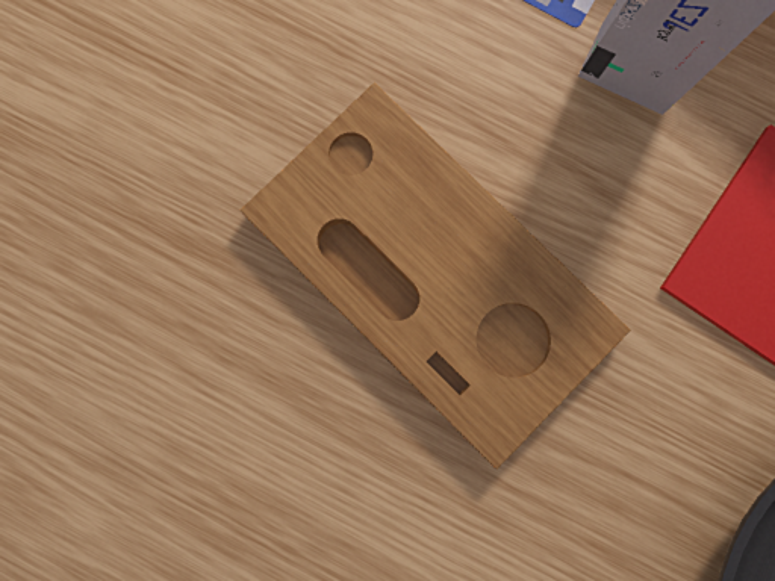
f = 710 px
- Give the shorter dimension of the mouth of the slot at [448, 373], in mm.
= 7
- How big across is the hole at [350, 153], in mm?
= 21
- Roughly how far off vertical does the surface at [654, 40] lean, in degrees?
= 0
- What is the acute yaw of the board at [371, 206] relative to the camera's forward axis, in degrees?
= 46
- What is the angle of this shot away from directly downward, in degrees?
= 7
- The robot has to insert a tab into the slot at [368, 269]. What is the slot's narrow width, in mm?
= 21
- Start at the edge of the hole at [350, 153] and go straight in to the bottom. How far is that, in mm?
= 5
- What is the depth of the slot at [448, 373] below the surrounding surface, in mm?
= 8
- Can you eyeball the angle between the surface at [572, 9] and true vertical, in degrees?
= 90
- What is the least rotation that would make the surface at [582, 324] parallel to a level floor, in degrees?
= 0
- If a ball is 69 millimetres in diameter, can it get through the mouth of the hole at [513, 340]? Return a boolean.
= false
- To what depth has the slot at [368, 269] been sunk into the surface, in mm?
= 12
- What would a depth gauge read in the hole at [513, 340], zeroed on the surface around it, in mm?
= 6
